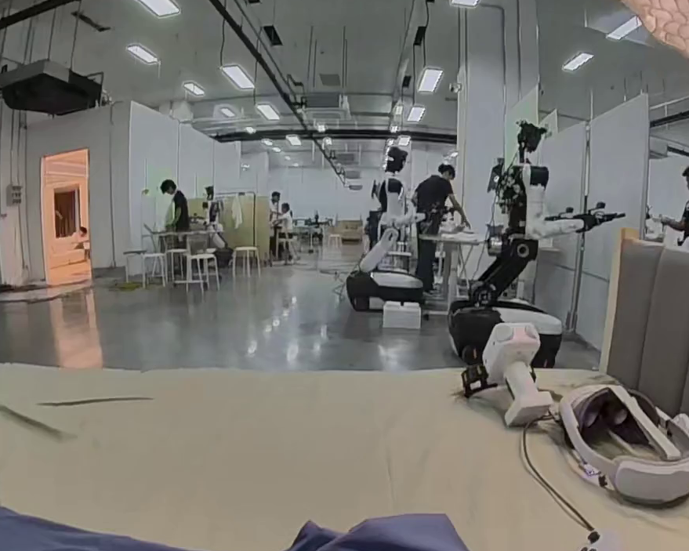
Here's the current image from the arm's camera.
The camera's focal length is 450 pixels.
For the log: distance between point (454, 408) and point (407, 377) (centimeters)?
19.8 cm

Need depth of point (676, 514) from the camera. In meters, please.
0.433 m

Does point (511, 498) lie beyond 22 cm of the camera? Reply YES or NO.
YES

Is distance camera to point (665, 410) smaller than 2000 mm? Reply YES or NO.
YES

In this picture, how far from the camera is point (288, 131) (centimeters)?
721.4 cm

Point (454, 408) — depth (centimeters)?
81.2 cm

